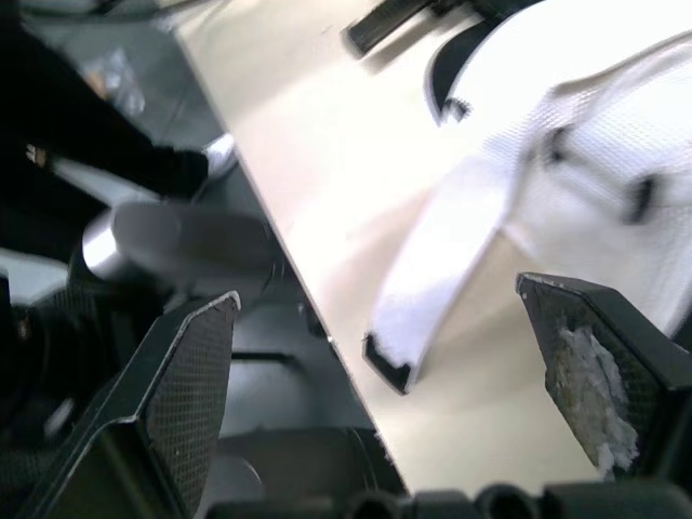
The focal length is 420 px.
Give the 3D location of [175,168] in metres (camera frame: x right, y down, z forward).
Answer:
(-0.438, -0.230, 1.063)

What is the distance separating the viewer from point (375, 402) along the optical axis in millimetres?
166

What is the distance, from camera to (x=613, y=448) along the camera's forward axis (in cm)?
6.9

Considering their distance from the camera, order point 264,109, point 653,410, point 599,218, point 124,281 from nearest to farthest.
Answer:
point 653,410 → point 599,218 → point 264,109 → point 124,281

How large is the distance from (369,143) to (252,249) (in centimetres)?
25.7

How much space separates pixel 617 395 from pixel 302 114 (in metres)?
0.207

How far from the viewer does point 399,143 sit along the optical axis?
207 millimetres

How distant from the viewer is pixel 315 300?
0.191 metres

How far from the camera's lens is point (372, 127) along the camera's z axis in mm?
216

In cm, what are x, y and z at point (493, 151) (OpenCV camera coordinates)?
(5.4, -4.0, 15.8)

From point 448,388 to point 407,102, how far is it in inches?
5.47

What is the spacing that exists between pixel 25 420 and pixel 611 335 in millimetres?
296

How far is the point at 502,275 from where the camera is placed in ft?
0.543

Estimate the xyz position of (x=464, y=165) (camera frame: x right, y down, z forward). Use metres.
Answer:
(0.047, -0.038, 0.174)

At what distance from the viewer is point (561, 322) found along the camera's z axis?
0.085m

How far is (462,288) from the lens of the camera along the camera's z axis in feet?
0.555

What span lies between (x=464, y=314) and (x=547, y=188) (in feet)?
0.183

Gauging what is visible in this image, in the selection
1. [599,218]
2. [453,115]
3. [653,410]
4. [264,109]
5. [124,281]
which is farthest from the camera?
[124,281]

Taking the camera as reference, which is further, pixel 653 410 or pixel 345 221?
pixel 345 221

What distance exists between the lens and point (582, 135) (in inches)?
4.93

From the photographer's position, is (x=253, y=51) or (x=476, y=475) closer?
(x=476, y=475)

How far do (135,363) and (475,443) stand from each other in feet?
0.405

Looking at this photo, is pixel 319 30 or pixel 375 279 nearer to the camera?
pixel 375 279
